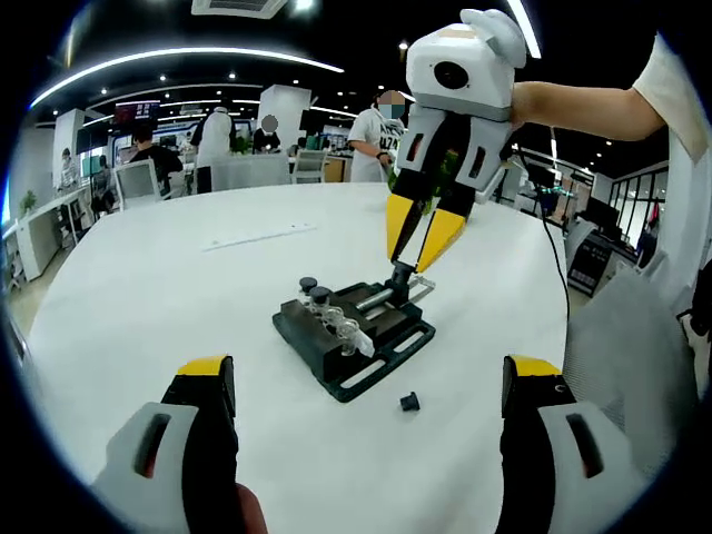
Which is the more distant of the spot at <474, 324> and the spot at <263, 162>?
a. the spot at <263, 162>
b. the spot at <474, 324>
=> a. the spot at <263, 162>
Which is the more distant of the spot at <367, 359> and the spot at <493, 326>?
a. the spot at <493, 326>
b. the spot at <367, 359>
=> a. the spot at <493, 326>
Which is the more distant of the spot at <423, 290> and the spot at <546, 366>?
a. the spot at <423, 290>
b. the spot at <546, 366>
=> a. the spot at <423, 290>
Estimate how far the spot at <493, 326> lies from the spot at <423, 290> in the physical scene.
a. 126 millimetres
b. 63 millimetres
=> a. 126 millimetres
distance camera the spot at <513, 187>
a. 16364 millimetres
b. 4052 millimetres
c. 8143 millimetres
d. 32885 millimetres
=> b. 4052 millimetres
